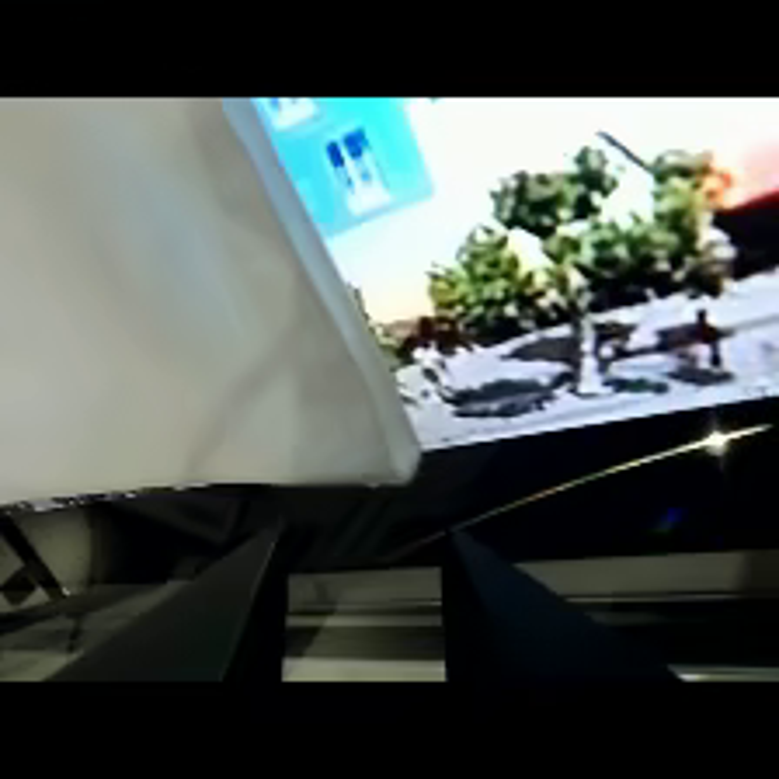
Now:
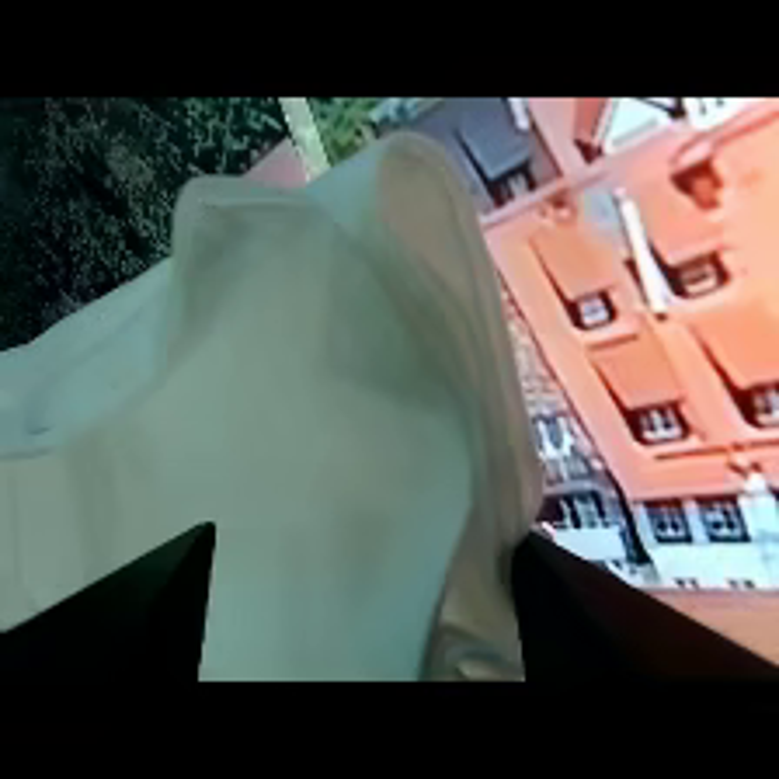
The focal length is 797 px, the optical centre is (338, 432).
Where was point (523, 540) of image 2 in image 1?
on the gripper
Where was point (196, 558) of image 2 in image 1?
on the gripper
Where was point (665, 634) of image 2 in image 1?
on the gripper
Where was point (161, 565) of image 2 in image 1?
on the gripper
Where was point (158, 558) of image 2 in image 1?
on the gripper
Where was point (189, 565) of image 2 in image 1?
on the gripper
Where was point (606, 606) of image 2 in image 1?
on the gripper
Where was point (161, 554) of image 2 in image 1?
on the gripper
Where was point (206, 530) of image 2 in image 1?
on the gripper
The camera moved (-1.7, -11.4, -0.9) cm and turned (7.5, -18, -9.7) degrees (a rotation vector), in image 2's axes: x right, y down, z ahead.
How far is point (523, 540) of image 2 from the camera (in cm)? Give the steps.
Same point in image 1: it moves with the camera, so can't triangulate
Depth ≈ 16.1 cm
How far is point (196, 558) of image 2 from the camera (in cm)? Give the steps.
Same point in image 1: it moves with the camera, so can't triangulate
Depth ≈ 15.0 cm
